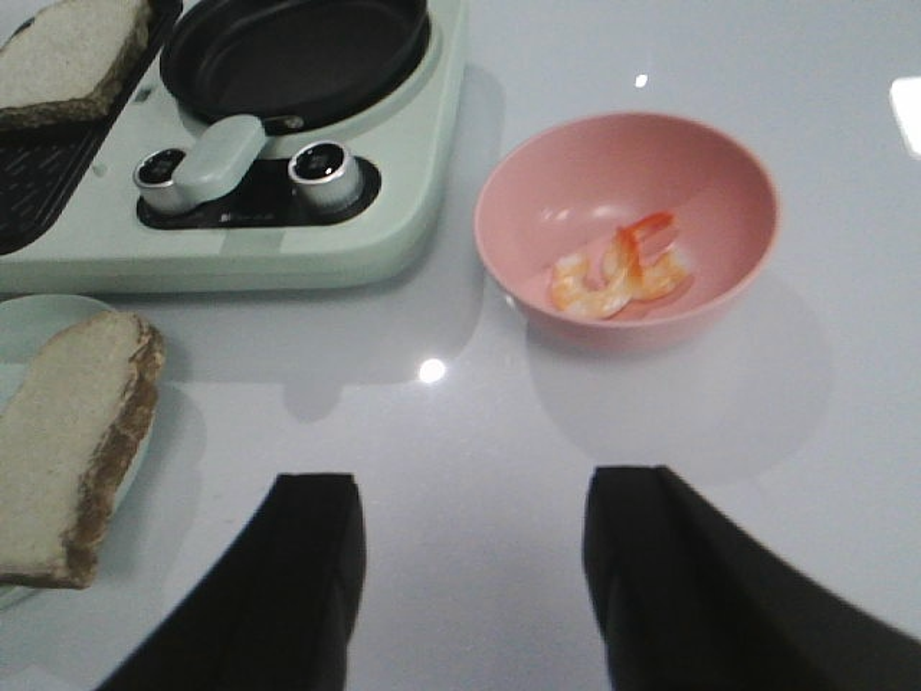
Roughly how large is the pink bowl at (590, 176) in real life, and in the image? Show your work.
Actual span ≈ 12.6 cm
Edges: (475, 231), (776, 231)
Apparent span = 776 - 475 = 301 px
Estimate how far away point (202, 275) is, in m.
0.362
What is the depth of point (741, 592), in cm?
7.8
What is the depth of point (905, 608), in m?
0.258
